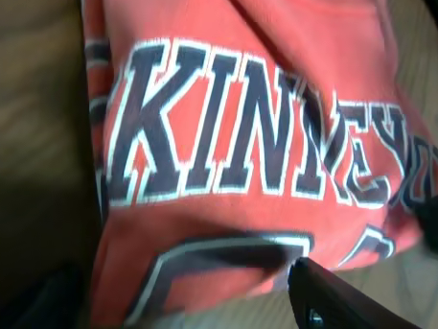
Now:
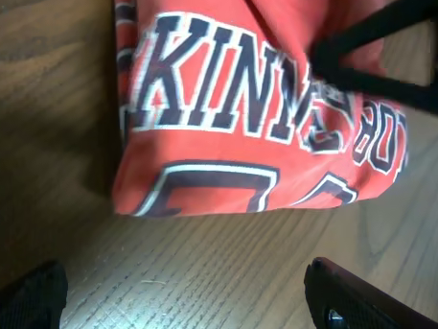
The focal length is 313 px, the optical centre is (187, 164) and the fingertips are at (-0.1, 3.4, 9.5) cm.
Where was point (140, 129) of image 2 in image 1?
[120, 203]
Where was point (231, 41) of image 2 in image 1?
[235, 72]
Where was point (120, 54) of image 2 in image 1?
[92, 104]
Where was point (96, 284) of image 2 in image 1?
out of view
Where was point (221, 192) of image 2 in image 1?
[239, 274]
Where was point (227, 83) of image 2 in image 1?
[235, 127]
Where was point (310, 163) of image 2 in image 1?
[350, 220]
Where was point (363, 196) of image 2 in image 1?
[401, 245]
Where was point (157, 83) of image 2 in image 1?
[138, 139]
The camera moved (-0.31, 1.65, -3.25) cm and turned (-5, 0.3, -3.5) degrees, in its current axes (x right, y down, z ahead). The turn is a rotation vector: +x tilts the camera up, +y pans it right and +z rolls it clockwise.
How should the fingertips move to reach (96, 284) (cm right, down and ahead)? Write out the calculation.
In image 1: out of view, so can't triangulate
Estimated depth ≈ 12.5 cm
Right of the camera = (x - centre x) * depth / focal length = (96 - 187) * 12.5 / 313 = -3.6 cm
Down from the camera = (y - centre y) * depth / focal length = (284 - 164) * 12.5 / 313 = 4.8 cm
From the fingertips = (right, down, depth) - fingertips = (-3.6, 4.8, 12.5) - (-0.1, 3.4, 9.5) = (-3.5, 1.4, 3.0) cm
Is that point where the fingertips would close? no
